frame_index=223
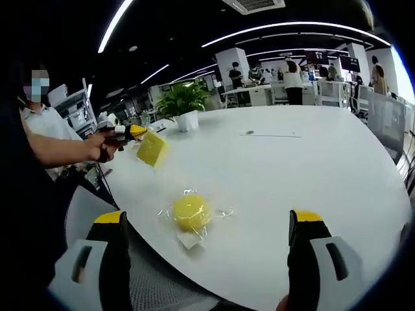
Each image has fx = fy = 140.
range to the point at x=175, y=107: 81.8 centimeters
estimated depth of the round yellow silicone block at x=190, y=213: 25.9 centimeters
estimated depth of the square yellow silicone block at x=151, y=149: 35.2 centimeters
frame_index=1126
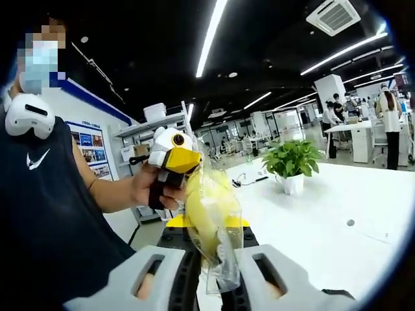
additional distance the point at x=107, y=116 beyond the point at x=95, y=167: 60.0 centimeters
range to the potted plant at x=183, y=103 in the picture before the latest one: 79.6 centimeters
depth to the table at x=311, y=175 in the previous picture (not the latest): 28.5 centimeters
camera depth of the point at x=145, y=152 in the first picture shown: 35.1 centimeters
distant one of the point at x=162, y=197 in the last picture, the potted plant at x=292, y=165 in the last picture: The potted plant at x=292, y=165 in the last picture
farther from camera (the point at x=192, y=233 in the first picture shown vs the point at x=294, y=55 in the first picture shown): The point at x=294, y=55 in the first picture shown
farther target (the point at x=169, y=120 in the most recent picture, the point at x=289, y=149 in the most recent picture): The point at x=169, y=120 in the most recent picture
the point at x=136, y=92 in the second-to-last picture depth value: 532.8 centimeters
